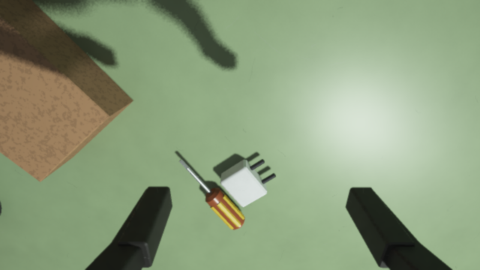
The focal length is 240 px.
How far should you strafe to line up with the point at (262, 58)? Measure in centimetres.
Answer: 1.0 cm to the right
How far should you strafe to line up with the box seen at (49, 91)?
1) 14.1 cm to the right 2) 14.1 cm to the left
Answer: 2) 14.1 cm to the left
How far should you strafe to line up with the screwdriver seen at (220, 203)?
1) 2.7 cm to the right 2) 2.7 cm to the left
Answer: 2) 2.7 cm to the left
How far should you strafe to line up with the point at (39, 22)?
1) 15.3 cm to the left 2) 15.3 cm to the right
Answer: 1) 15.3 cm to the left
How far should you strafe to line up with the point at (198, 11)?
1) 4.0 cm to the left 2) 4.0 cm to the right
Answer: 1) 4.0 cm to the left
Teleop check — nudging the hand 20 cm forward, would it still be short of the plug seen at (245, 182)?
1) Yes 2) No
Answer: 2) No
